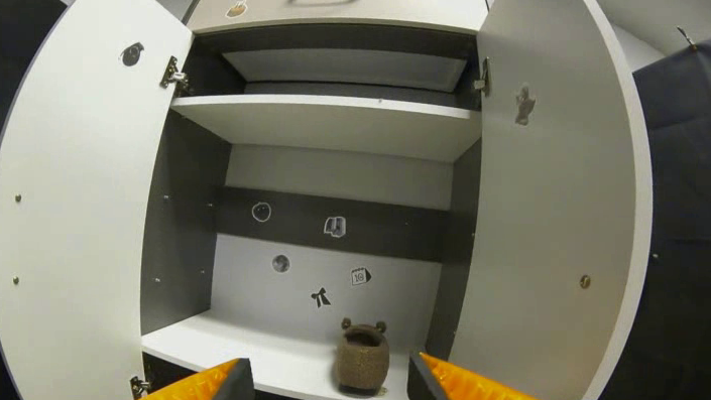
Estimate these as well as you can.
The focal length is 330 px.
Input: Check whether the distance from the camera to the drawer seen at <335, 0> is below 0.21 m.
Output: no
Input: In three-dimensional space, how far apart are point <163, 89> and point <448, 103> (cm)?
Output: They're about 57.9 cm apart.
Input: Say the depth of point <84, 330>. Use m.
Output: Depth: 0.276 m.
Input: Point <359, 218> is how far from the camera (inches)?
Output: Point <359, 218> sits about 26.5 in away.
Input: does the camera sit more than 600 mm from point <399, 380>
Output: no
